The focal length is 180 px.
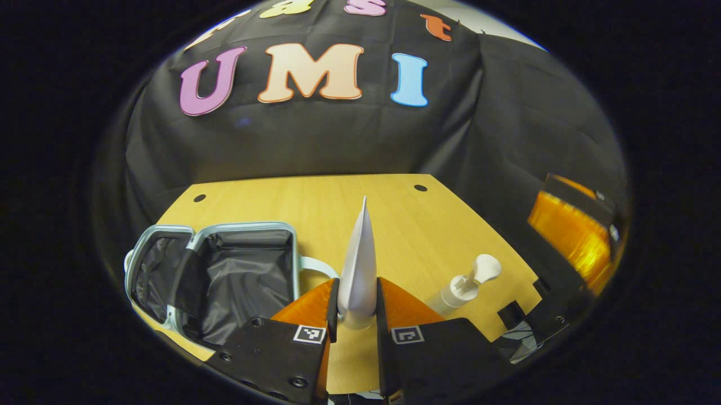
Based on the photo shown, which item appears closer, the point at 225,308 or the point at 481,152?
the point at 225,308

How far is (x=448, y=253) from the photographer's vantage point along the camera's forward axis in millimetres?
384

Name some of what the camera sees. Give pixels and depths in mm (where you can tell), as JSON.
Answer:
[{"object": "wooden table", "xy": [394, 214], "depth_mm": 507}, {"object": "white tube", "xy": [360, 248]}, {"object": "white pump bottle", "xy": [464, 284]}, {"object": "open suitcase", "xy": [225, 276], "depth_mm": 246}]

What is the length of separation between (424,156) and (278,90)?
0.67 meters

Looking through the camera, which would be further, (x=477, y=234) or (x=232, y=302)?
(x=477, y=234)

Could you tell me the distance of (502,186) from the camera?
67.6 cm

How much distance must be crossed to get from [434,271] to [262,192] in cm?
57.0

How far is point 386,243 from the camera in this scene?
15.89 inches

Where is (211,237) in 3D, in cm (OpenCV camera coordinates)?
(-31.0, 7.4, 27.7)

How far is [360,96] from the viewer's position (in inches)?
20.29

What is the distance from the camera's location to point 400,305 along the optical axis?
0.302 ft

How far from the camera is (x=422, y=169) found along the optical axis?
798 mm

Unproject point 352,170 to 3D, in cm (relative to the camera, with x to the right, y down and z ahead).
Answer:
(-3.1, -16.7, 72.6)

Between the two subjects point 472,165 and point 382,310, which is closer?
point 382,310

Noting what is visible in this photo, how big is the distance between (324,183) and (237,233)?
39.1cm

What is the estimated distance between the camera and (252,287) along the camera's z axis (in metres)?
0.25

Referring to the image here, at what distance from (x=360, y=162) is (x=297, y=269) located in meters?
0.56

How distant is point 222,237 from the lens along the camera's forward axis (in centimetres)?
28.9
